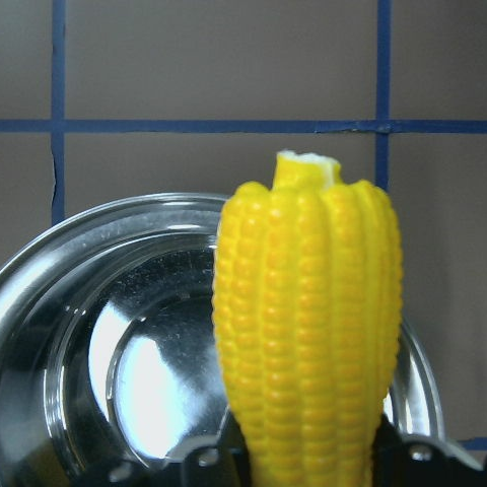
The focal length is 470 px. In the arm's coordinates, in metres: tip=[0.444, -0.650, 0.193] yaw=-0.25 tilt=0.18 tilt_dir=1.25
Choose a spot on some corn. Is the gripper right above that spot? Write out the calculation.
Corn: pixel (307, 298)
Going straight down, the gripper lands at: (301, 414)
Offset right in the picture ≈ -0.001 m
Offset up in the picture ≈ 0.041 m
Picture right, in the arm's axes = (cos(yaw), sin(yaw)) = (cos(-0.25), sin(-0.25)) = (0.969, -0.247)
Picture up, in the arm's axes = (-sin(yaw), cos(yaw)) = (0.247, 0.969)
Move = offset right × picture right + offset up × picture up = -0.001 × (0.969, -0.247) + 0.041 × (0.247, 0.969) = (0.009, 0.040) m
Goal = tip + move = (0.444, -0.650) + (0.009, 0.040) = (0.453, -0.610) m
Length of the move = √(0.009² + 0.040²) = 0.041 m
Lined up (within 0.02 m)? 0.041 ≥ 0.02, so no
